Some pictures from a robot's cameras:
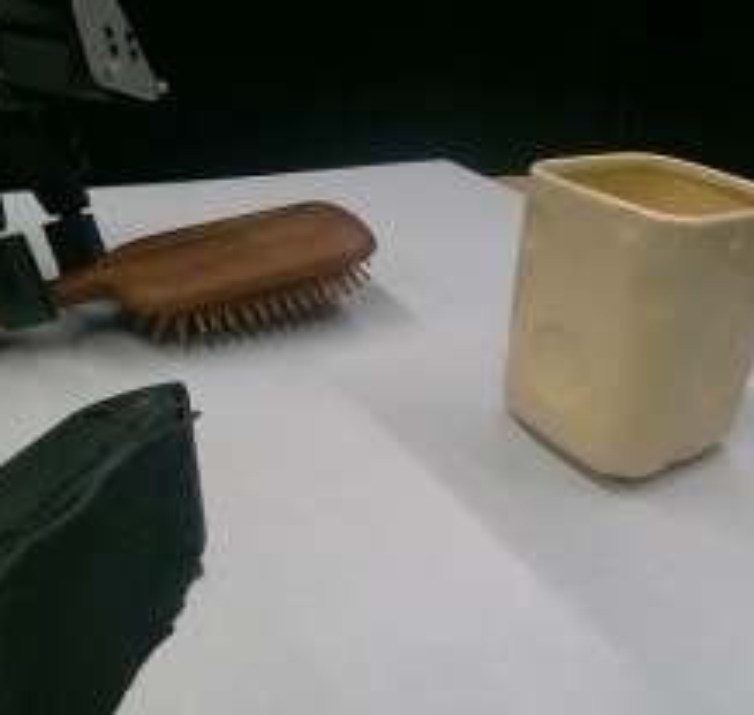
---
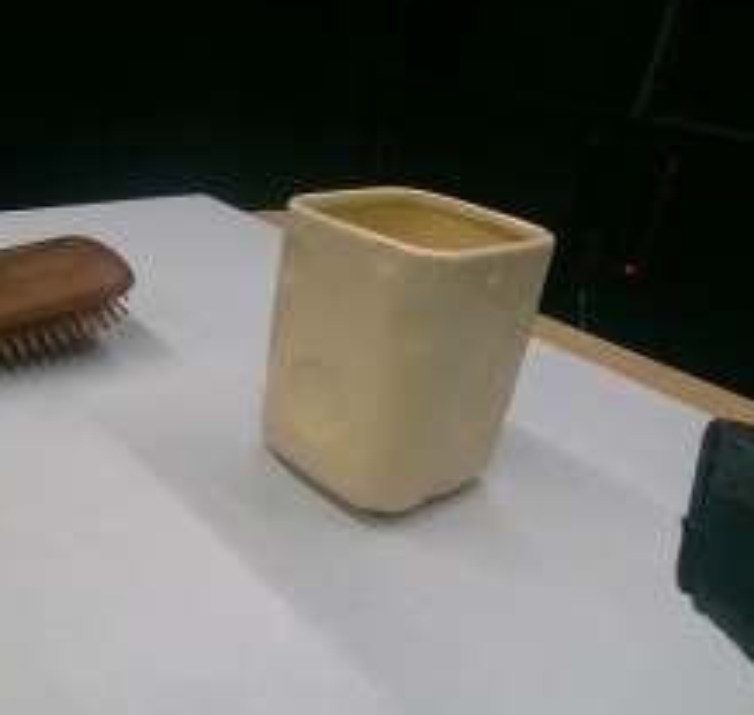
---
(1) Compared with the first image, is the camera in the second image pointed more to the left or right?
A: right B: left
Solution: A
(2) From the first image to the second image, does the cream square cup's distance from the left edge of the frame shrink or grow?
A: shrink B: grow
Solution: A
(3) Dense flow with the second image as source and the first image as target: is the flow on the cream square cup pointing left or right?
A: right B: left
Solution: A
